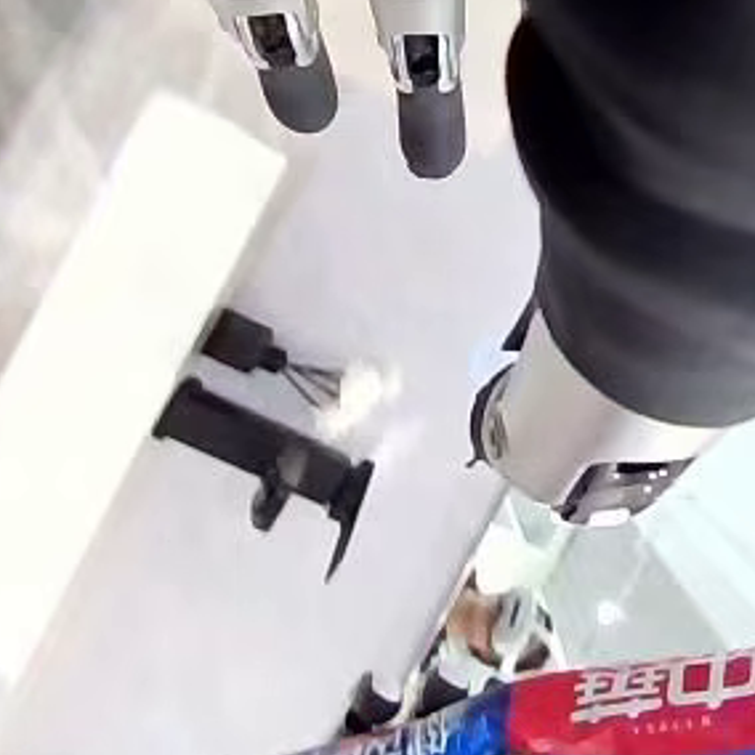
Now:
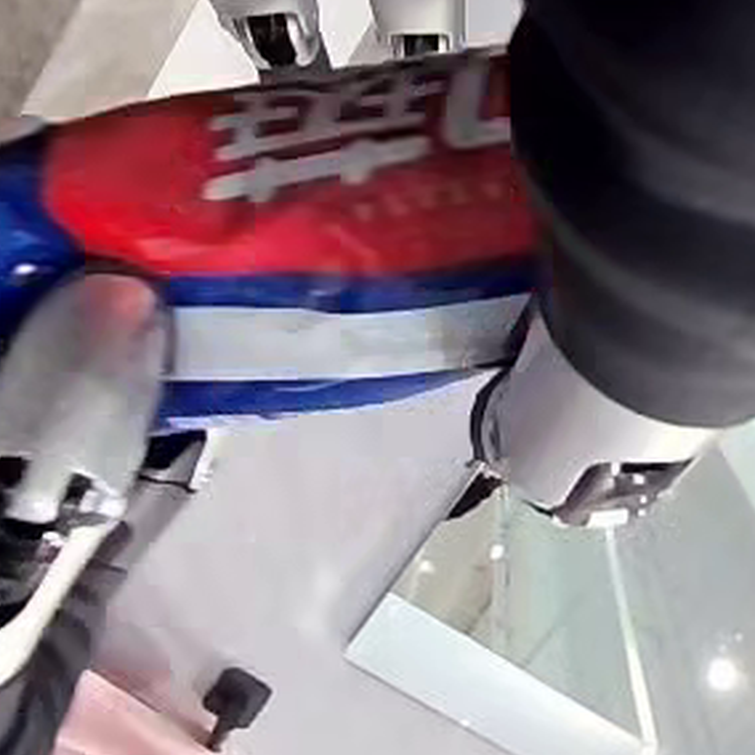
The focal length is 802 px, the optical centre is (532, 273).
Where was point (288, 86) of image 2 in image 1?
moved
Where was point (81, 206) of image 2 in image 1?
moved
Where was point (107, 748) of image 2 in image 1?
out of view
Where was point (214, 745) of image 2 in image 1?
out of view
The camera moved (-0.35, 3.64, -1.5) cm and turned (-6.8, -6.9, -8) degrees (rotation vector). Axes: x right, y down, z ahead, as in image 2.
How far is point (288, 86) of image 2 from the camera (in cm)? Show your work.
Same point in image 1: it moved, so can't triangulate
Depth by eye ≈ 10.5 cm
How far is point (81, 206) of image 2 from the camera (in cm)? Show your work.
Same point in image 1: it moved, so can't triangulate
Depth by eye ≈ 9.5 cm
